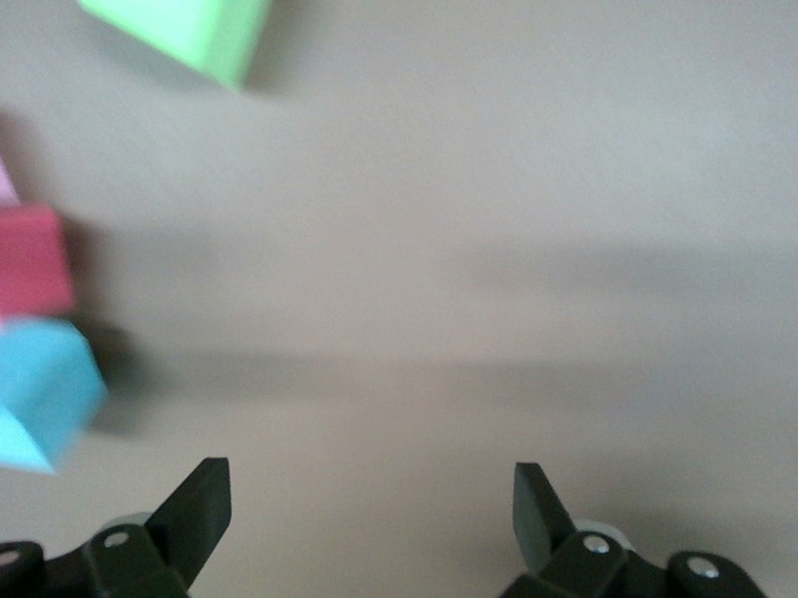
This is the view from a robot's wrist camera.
Question: Left or right: where is the red block at (34,267) relative to the jaws?
Answer: left

Question: Is it a move to the right to line the TCP up with the green block at (212,36)? Yes or no?
Answer: no

Question: find the forward offset of the green block at (212,36) from the fingertips along the approach axis
Answer in millimeters. No need to be exact.
Answer: roughly 81 millimeters

Question: The light blue block at (51,380) left of the gripper? Yes or no?
Answer: yes

